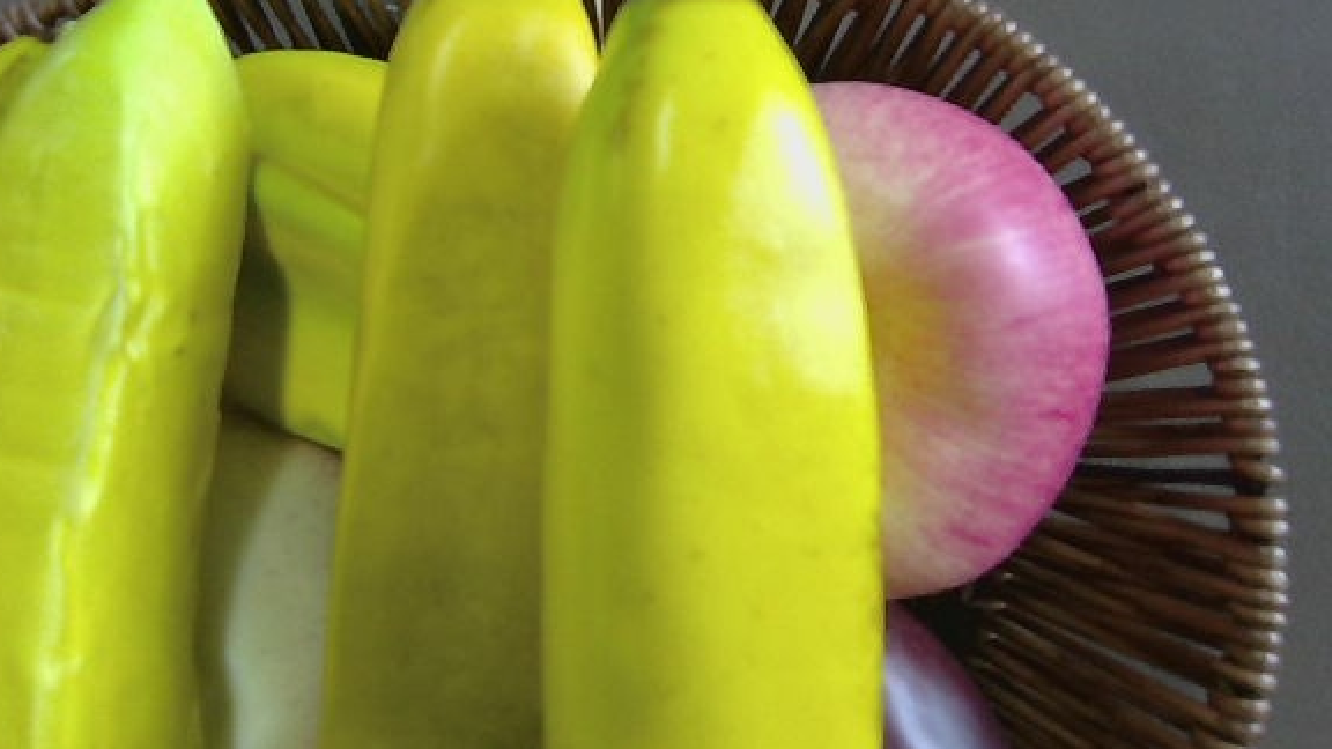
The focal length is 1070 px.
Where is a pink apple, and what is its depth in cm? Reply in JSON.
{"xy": [977, 336], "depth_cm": 14.5}
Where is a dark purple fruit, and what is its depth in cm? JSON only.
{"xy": [944, 736], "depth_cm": 17.2}
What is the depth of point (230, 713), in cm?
17.4
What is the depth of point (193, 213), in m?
0.160
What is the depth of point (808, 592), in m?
0.118
